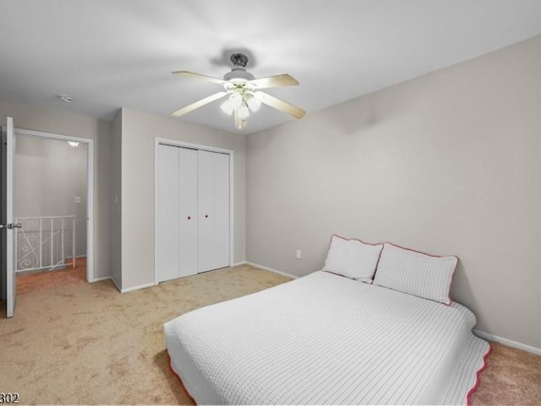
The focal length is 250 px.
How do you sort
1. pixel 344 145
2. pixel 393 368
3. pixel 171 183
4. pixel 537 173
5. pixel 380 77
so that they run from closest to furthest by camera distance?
1. pixel 393 368
2. pixel 537 173
3. pixel 380 77
4. pixel 344 145
5. pixel 171 183

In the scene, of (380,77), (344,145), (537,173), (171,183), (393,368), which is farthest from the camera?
(171,183)

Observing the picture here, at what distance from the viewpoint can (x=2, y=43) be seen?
1.88 m

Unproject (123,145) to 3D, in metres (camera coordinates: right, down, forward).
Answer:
(-1.89, -0.74, 3.17)

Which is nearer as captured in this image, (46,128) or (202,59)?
(202,59)

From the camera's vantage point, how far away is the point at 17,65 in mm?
2183

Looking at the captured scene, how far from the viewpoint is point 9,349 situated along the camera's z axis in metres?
1.93

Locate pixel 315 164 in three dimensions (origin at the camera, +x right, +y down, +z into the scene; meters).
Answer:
(0.61, -0.52, 3.35)

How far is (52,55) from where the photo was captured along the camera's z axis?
2038 millimetres

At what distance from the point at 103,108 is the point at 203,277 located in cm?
268

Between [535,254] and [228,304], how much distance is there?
2345 mm

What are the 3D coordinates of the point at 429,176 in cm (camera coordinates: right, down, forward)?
(152, -25, 234)

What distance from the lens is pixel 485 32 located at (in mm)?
1768

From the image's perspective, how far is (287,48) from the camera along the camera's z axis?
1.96 meters

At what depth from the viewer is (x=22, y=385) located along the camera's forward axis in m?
1.57

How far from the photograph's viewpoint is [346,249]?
282cm

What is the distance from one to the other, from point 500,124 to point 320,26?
1627mm

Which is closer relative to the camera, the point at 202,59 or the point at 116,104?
the point at 202,59

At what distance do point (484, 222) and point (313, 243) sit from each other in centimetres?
185

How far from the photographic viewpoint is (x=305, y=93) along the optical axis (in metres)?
2.76

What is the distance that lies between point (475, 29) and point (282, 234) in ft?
9.75

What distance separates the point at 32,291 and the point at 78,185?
2.31 meters
